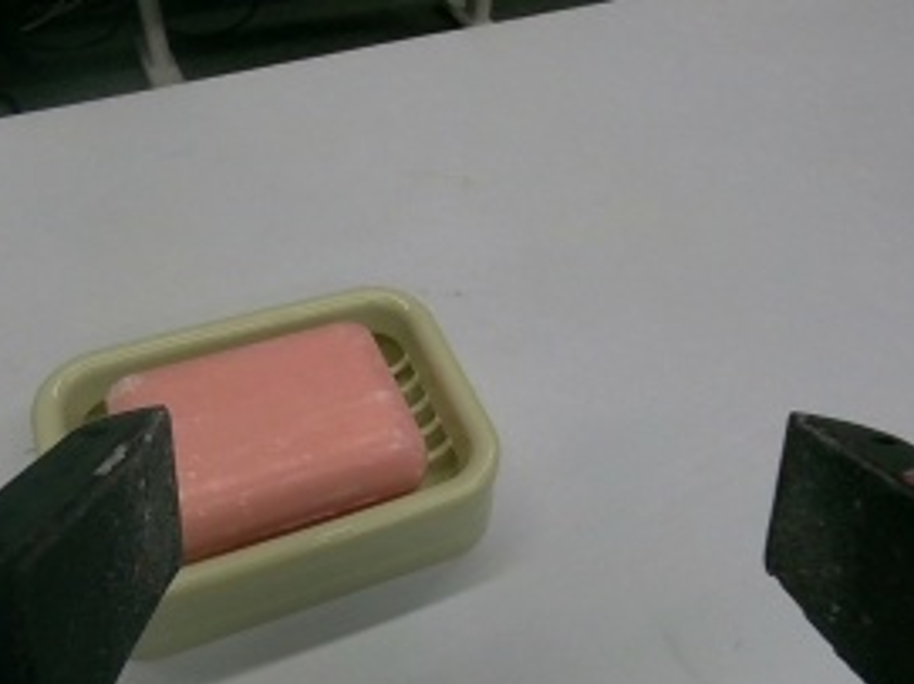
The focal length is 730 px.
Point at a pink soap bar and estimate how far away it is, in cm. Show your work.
Position in the image: (298, 446)
Opposite edges: (241, 347), (299, 527)
Span in the image = sqrt((299 - 241)^2 + (527 - 347)^2) = 189 px
Actual span ≈ 5.2 cm
Distance from the camera = focal length * actual span / span in the image = 730 * 5.2 / 189 = 20.1 cm
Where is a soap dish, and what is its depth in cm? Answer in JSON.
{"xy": [261, 581], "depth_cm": 18.7}
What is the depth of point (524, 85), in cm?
37.7
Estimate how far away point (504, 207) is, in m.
0.318
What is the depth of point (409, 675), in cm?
19.8
